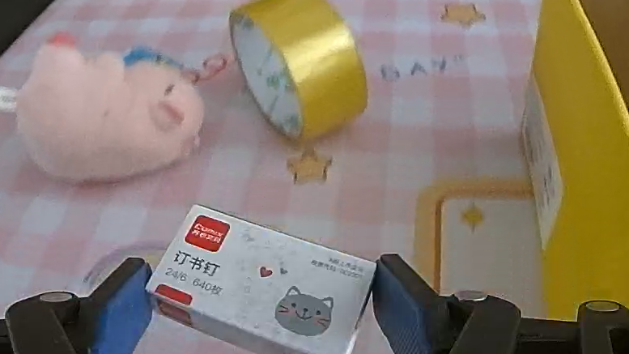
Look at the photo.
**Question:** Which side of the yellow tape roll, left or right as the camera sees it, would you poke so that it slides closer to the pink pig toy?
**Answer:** right

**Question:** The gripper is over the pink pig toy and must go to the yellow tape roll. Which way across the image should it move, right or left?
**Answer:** right

